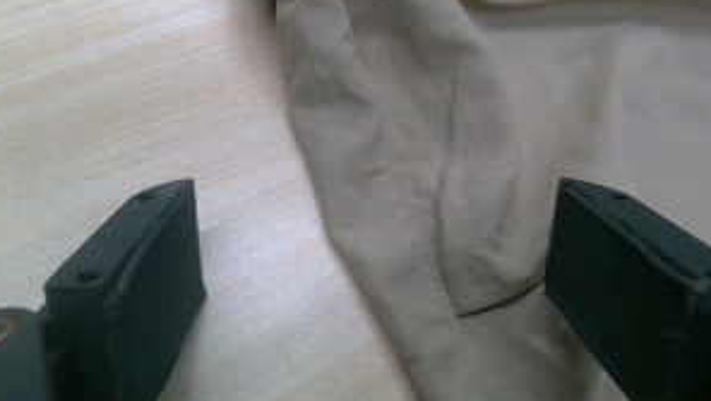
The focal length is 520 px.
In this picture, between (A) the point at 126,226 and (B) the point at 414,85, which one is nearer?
(A) the point at 126,226

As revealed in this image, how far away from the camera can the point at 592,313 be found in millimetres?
87

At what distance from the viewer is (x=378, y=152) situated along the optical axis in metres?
0.116

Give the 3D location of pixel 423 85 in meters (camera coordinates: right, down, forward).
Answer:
(0.017, -0.029, 0.130)

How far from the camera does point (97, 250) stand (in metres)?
0.066

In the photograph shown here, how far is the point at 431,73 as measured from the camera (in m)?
0.130

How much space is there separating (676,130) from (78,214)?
163 millimetres

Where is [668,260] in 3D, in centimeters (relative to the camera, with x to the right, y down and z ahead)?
(4.2, 0.8, 7.2)

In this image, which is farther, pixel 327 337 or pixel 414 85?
pixel 414 85

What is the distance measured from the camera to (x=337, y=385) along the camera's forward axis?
0.341ft

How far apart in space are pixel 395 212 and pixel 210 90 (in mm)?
57

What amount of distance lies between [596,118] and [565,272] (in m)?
0.069

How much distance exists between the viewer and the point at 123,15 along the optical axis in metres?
0.130

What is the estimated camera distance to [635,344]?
0.253 ft

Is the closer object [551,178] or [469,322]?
[469,322]

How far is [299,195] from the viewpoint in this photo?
4.34 inches

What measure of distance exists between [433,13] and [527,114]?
0.125ft

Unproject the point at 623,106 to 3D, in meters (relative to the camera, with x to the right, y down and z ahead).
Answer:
(0.078, -0.027, 0.155)

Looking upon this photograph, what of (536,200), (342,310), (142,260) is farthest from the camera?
(536,200)

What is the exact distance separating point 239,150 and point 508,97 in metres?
0.067

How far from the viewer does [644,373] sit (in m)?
0.075

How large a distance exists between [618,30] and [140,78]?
14.8 centimetres

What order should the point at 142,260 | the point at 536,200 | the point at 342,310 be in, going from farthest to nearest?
the point at 536,200
the point at 342,310
the point at 142,260
